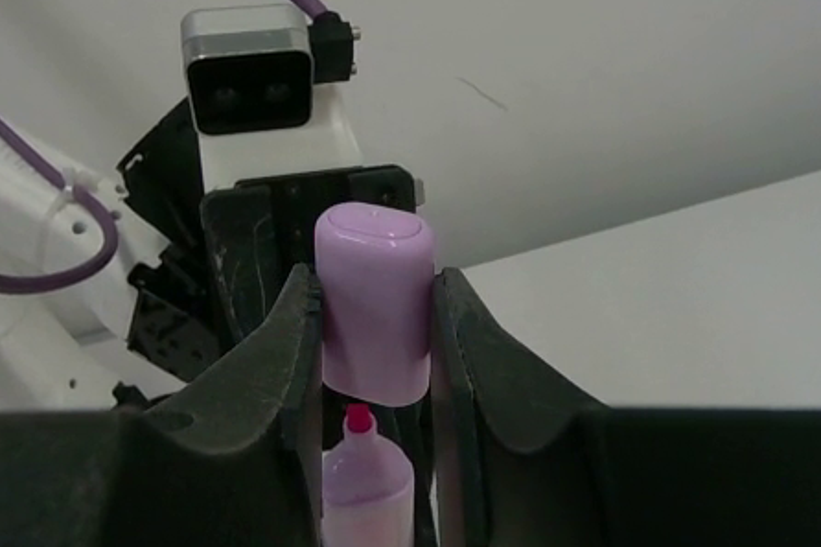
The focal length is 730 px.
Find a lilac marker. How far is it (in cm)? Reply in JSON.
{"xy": [372, 251], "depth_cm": 13.2}
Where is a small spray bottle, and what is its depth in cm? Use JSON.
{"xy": [369, 479], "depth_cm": 16.6}
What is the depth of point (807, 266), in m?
0.702
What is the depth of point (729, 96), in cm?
86.8
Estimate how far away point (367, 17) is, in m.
0.787
